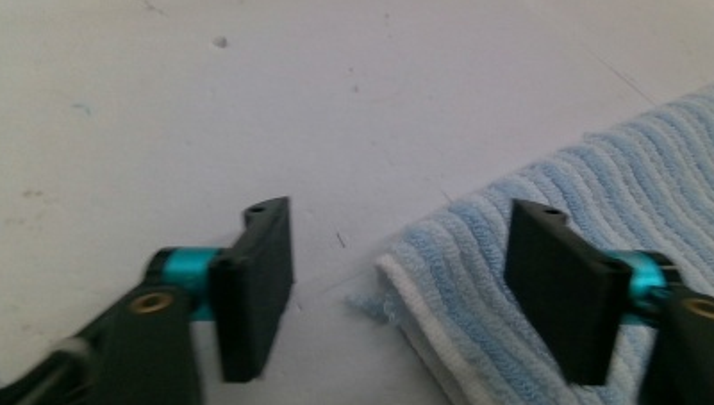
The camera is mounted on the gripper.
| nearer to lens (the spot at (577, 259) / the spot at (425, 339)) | The spot at (577, 259). |
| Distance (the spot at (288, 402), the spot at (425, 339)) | 39 mm. |
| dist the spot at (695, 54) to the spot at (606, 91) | 106 mm. |
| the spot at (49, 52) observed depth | 141 mm. |
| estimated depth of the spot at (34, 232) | 104 mm. |
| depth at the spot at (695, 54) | 244 mm. |
